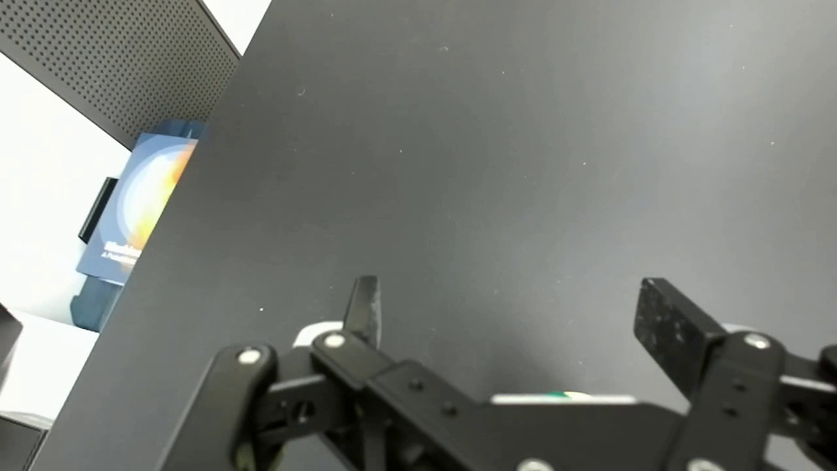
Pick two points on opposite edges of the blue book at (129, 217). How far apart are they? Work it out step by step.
Real size ≈ 24.2 cm
Opposite edges: (99, 277), (170, 136)
Size in the image = √((170 − 99)² + (277 − 136)²) = 158 px
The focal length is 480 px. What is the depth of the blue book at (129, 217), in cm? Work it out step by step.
Distance = focal length × real size / size in the image = 480 × 24.2 / 158 = 73.5 cm
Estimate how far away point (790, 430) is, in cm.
11.5
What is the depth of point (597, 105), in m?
0.39
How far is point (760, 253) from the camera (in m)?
0.32
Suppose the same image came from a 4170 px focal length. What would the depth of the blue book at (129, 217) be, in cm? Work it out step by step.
Distance = focal length × real size / size in the image = 4170 × 24.2 / 158 = 638.7 cm
